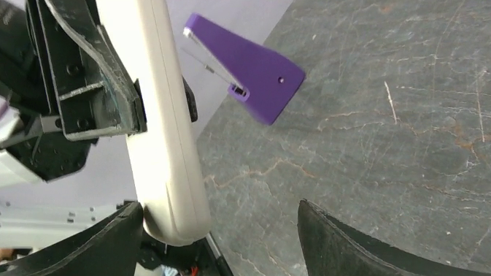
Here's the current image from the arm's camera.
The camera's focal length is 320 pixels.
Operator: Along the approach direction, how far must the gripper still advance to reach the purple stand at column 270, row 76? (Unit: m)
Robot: About 0.355 m.
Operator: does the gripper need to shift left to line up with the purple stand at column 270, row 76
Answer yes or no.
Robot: No.
